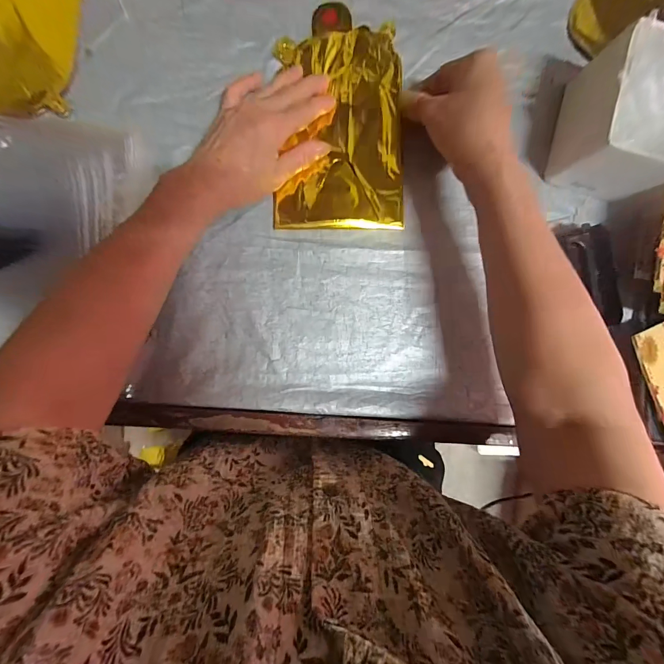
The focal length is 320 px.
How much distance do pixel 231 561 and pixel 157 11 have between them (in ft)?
1.625

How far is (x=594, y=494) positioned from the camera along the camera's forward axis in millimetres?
205

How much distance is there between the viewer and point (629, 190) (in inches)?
13.37

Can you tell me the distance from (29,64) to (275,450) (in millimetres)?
456

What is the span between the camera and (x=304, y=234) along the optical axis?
0.342 m

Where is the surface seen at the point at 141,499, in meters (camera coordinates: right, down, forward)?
(-0.130, 0.114, 0.221)

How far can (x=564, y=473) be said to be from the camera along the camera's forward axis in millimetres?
241

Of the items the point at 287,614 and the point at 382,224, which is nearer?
the point at 287,614

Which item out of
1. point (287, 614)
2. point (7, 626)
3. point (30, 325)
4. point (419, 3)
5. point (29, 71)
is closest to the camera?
point (7, 626)

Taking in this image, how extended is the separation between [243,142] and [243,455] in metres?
0.288

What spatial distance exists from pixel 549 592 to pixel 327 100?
17.51 inches

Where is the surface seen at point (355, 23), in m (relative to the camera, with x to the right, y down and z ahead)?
(0.025, -0.329, 0.345)

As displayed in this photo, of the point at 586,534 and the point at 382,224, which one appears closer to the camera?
the point at 586,534

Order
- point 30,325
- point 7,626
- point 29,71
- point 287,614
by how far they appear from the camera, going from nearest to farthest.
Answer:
point 7,626, point 287,614, point 30,325, point 29,71

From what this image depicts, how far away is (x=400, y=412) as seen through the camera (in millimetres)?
341

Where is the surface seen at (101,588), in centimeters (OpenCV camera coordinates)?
(-11.9, 13.3, 16.7)

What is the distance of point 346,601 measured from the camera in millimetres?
202

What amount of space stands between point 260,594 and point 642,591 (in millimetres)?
203

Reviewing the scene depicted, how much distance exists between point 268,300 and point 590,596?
12.54 inches

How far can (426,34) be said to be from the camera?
358mm

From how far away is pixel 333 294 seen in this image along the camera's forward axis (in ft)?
1.132

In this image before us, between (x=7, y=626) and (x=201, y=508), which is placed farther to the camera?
(x=201, y=508)

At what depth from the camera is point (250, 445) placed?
32.6 cm
